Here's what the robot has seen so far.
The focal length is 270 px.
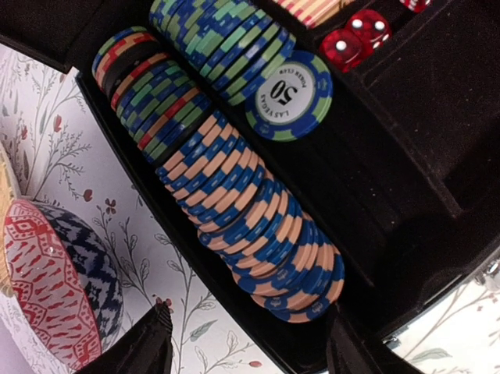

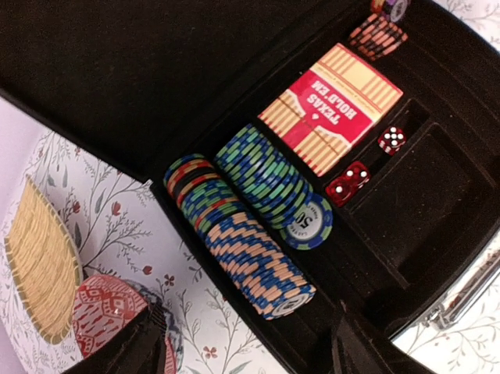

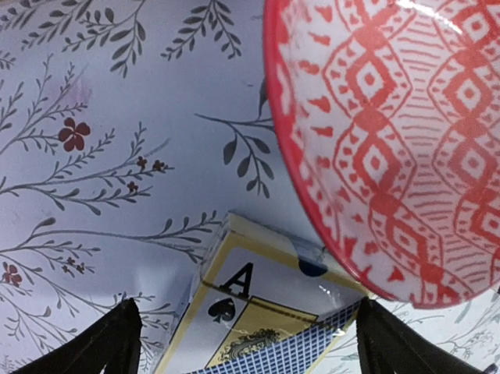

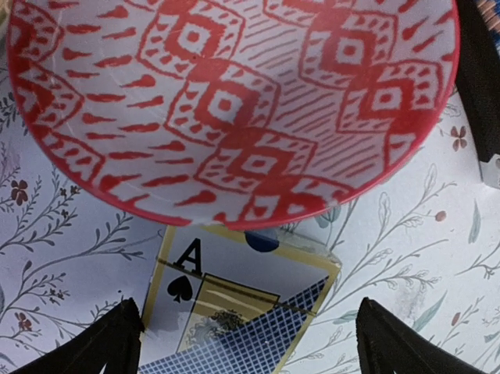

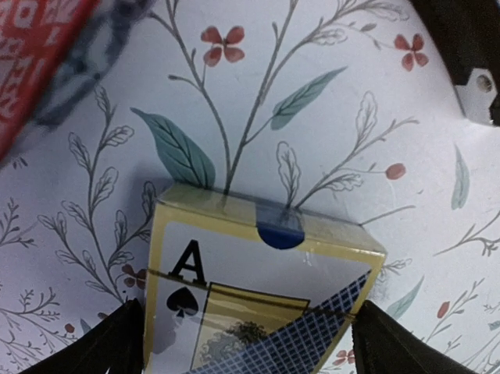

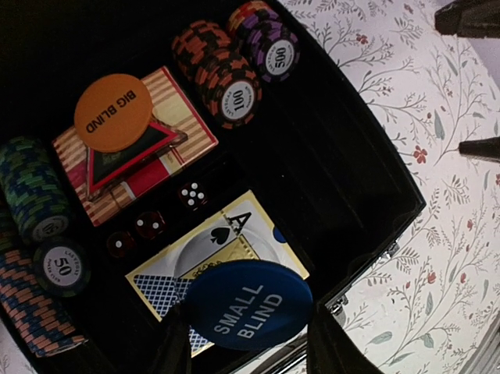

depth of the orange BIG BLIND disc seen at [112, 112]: 13.4 centimetres
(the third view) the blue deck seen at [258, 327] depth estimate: 9.0 centimetres
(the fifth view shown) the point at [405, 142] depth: 7.8 centimetres
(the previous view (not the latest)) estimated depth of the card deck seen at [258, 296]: 7.2 centimetres
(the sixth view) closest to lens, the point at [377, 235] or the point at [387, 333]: the point at [377, 235]
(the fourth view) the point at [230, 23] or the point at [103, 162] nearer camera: the point at [103, 162]
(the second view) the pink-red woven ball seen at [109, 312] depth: 21.5 centimetres
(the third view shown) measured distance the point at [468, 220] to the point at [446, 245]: 1.7 centimetres
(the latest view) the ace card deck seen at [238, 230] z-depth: 14.7 centimetres
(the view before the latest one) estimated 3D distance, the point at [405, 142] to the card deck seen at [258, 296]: 6.8 centimetres
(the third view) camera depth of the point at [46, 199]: 9.2 centimetres
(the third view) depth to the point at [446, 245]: 6.9 centimetres
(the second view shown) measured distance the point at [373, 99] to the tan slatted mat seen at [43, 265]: 41.9 centimetres
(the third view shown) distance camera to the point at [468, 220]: 7.3 centimetres
